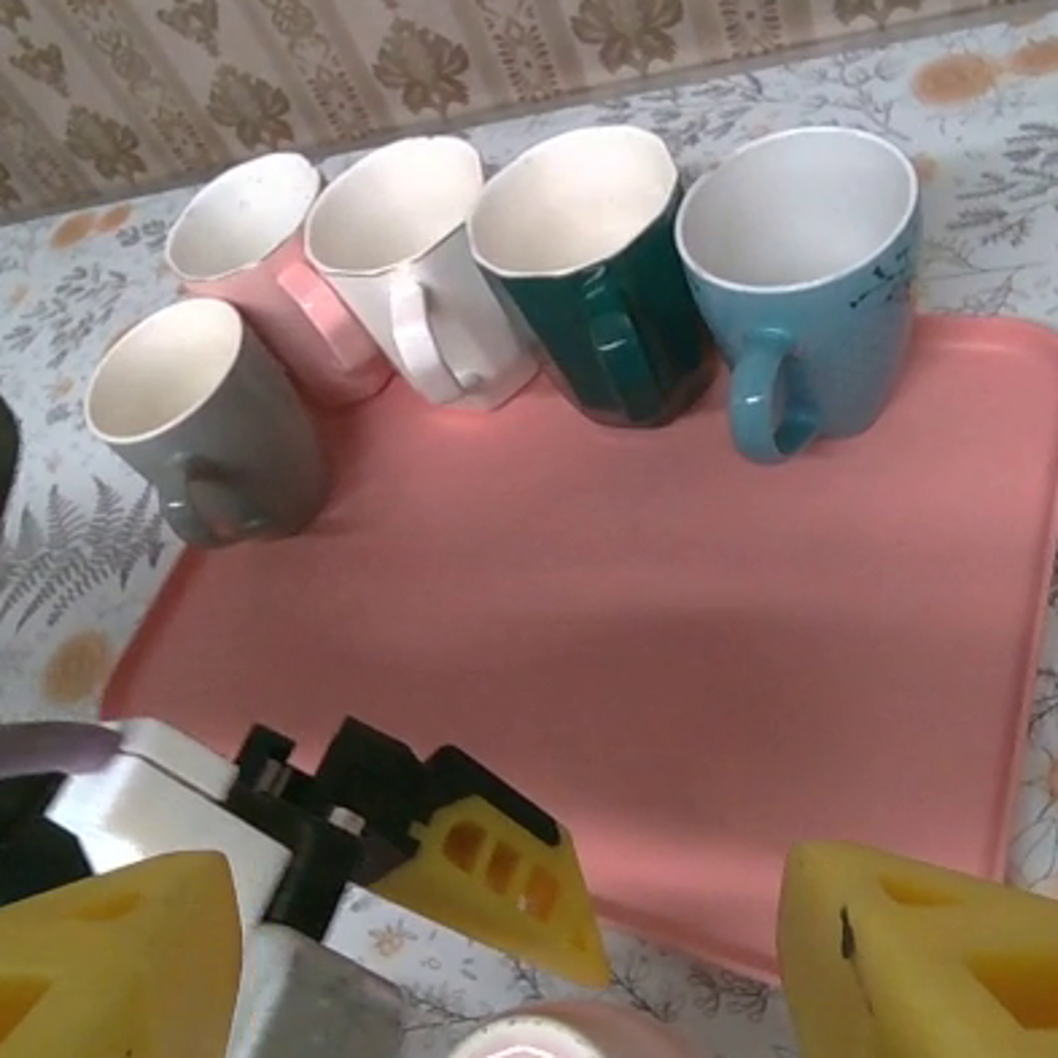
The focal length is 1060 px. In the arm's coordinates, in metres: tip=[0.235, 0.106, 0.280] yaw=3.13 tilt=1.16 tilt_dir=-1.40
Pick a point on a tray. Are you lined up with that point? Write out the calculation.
Tray: pixel (703, 660)
Going straight down, the gripper lands: below the picture
Offset right in the picture ≈ -0.022 m
Offset up in the picture ≈ 0.169 m
Picture right, in the arm's axes = (cos(yaw), sin(yaw)) = (cos(3.13), sin(3.13)) = (-1.000, 0.012)
Picture up, in the arm's axes = (-sin(yaw), cos(yaw)) = (-0.012, -1.000)
Move = offset right × picture right + offset up × picture up = -0.022 × (-1.000, 0.012) + 0.169 × (-0.012, -1.000) = (0.020, -0.169) m
New position = tip + move = (0.235, 0.106) + (0.020, -0.169) = (0.255, -0.063) m
Distance to move = √(0.020² + (-0.169)²) = 0.170 m
Lined up (within 0.02 m)? 0.170 ≥ 0.02, so no
